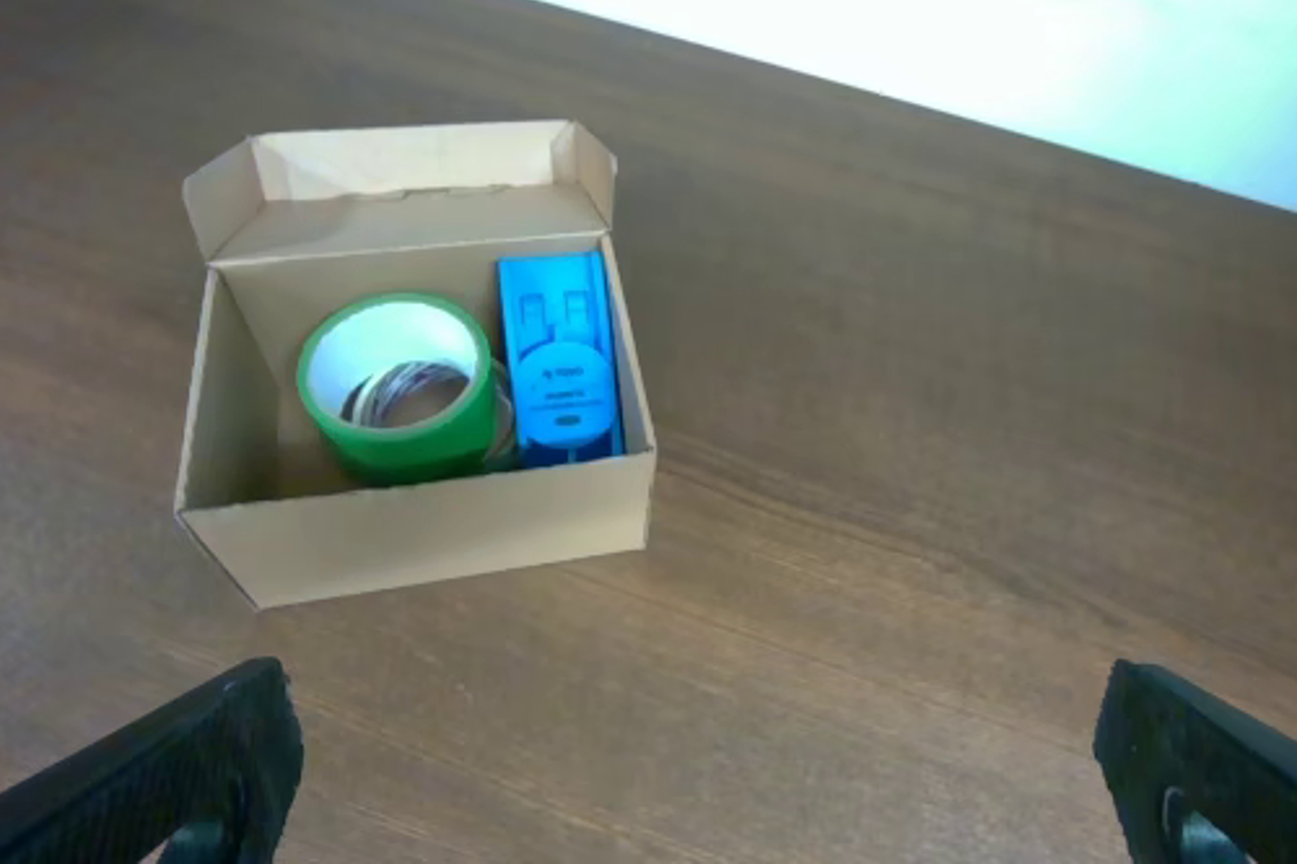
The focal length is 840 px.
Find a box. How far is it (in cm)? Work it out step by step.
Pixel: (341, 216)
Edges: (364, 131), (430, 580)
Size in the image = sqrt((430 - 364)**2 + (580 - 131)**2) = 454 px
Physical size ~ 24.1 cm
Distance from the camera = focal length * physical size / size in the image = 840 * 24.1 / 454 = 44.6 cm
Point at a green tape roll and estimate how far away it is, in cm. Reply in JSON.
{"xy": [392, 333], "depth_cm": 44.3}
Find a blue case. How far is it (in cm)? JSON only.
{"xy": [553, 291], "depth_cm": 43.3}
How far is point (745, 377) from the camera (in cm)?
52.1
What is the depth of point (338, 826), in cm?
35.5
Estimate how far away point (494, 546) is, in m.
0.406
